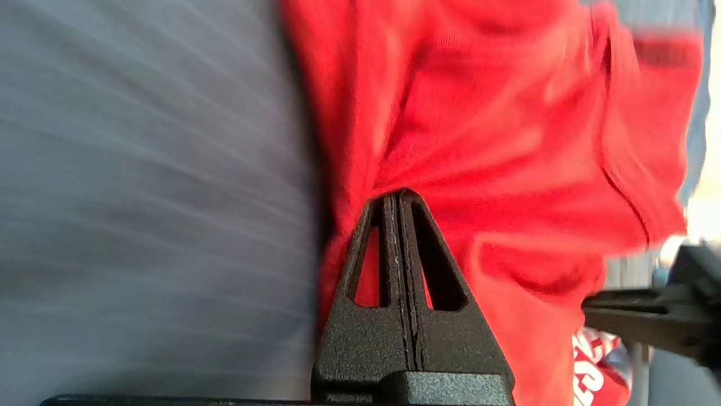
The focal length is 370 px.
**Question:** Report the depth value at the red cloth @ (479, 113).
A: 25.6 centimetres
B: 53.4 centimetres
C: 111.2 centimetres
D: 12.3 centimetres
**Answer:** D: 12.3 centimetres

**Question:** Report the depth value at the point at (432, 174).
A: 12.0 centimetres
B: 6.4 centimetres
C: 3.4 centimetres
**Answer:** A: 12.0 centimetres

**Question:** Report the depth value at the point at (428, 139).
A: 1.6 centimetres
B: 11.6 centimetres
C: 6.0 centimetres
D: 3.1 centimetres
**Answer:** B: 11.6 centimetres

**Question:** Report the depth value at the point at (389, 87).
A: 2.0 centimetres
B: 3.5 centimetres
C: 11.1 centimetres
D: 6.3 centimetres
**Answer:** C: 11.1 centimetres

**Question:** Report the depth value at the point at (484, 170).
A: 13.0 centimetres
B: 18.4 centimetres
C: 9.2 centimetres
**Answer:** A: 13.0 centimetres

